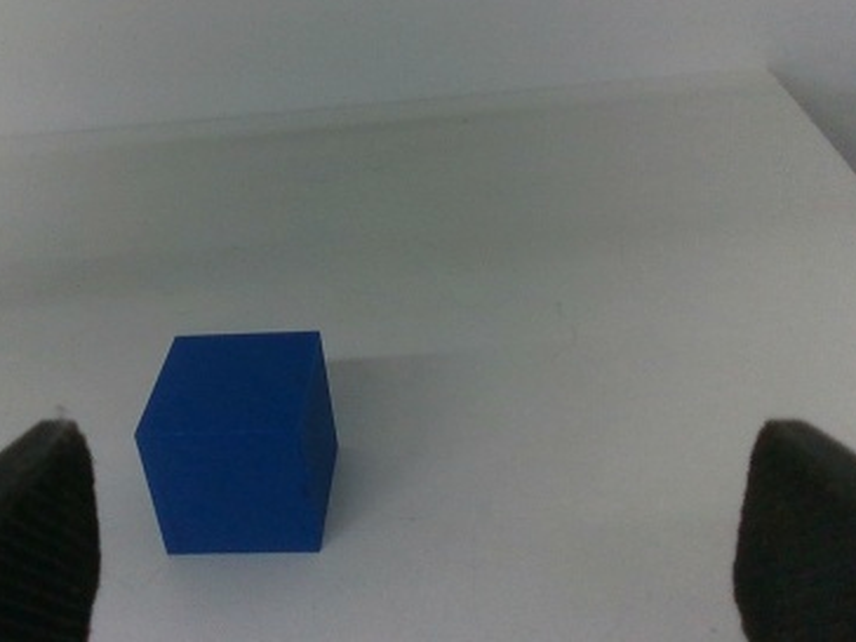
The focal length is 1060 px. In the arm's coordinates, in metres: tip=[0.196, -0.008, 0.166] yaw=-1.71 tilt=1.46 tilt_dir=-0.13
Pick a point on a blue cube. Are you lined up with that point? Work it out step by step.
Blue cube: pixel (238, 443)
Spot straight below the gripper: below the image
Offset right in the image ≈ -0.054 m
Offset up in the image ≈ 0.155 m
Image right, in the arm's axes = (cos(yaw), sin(yaw)) = (cos(-1.71), sin(-1.71)) = (-0.139, -0.990)
Image up, in the arm's axes = (-sin(yaw), cos(yaw)) = (0.990, -0.139)
Move = offset right × image right + offset up × image up = -0.054 × (-0.139, -0.990) + 0.155 × (0.990, -0.139) = (0.161, 0.032) m
Target = tip + move = (0.196, -0.008) + (0.161, 0.032) = (0.357, 0.024) m
Distance to move = √(0.161² + 0.032²) = 0.164 m
Lined up (within 0.02 m)? 0.164 ≥ 0.02, so no
